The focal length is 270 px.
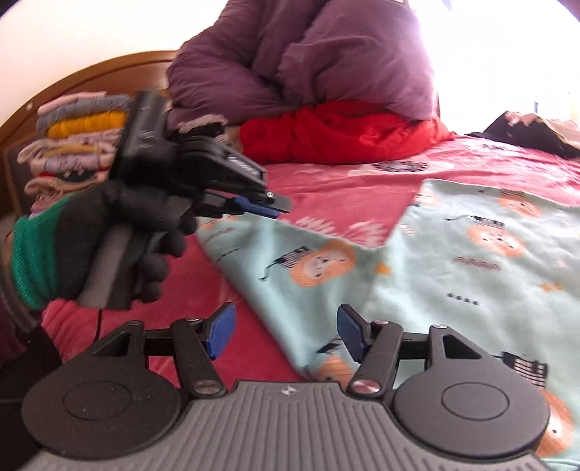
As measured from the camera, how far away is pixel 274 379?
15.9 cm

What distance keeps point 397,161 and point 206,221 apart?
43.0 centimetres

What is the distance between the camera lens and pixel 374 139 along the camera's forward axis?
537 millimetres

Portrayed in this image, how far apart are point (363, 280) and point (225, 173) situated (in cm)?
13.2

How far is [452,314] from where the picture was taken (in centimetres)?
16.5

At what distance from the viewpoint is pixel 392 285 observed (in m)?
0.200

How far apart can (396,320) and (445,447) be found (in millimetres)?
143

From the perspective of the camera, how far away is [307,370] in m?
0.154

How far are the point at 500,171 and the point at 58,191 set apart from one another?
0.887m

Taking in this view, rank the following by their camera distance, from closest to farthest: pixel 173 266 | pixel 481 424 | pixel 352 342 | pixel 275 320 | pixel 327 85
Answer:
pixel 481 424, pixel 352 342, pixel 275 320, pixel 173 266, pixel 327 85

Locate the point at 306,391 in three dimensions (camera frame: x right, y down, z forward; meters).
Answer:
(0.005, 0.033, 0.054)

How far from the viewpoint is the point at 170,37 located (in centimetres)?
102.9

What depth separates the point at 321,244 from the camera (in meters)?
0.269

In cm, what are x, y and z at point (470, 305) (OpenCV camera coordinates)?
(14.0, 4.7, 16.7)

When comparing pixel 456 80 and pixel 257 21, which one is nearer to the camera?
pixel 257 21

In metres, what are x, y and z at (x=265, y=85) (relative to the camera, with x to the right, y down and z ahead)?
(-0.062, -0.465, 0.690)

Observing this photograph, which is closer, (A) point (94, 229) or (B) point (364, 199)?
(A) point (94, 229)

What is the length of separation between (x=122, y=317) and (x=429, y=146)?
74.4 centimetres

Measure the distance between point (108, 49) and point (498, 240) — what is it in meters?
1.528

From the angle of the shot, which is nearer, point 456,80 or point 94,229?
point 94,229

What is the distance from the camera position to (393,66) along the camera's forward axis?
0.460m

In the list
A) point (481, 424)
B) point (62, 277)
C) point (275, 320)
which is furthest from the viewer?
point (275, 320)

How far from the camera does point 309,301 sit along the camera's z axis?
0.208 meters
